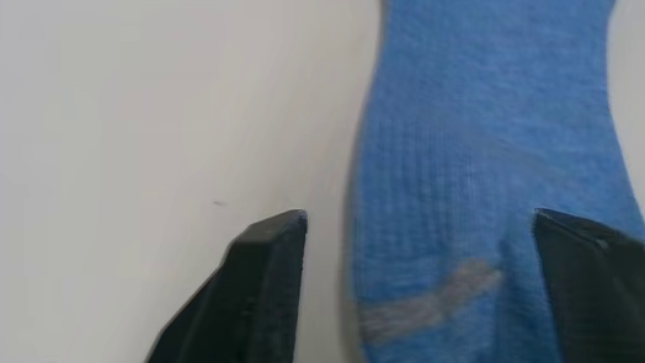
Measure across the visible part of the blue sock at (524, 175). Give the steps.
Real span ≈ 7.7 cm
Edge pixels: (355, 175), (627, 175)
Span in pixels = 627 - 355 = 272 px
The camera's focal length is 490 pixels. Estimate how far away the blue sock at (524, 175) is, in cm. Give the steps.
Depth = focal length * real span / span in pixels = 490 * 7.7 / 272 = 13.9 cm
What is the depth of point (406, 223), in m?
0.119
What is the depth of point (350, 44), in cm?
16.5
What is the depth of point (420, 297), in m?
0.107
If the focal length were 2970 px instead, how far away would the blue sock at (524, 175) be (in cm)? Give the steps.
Depth = focal length * real span / span in pixels = 2970 * 7.7 / 272 = 84.1 cm
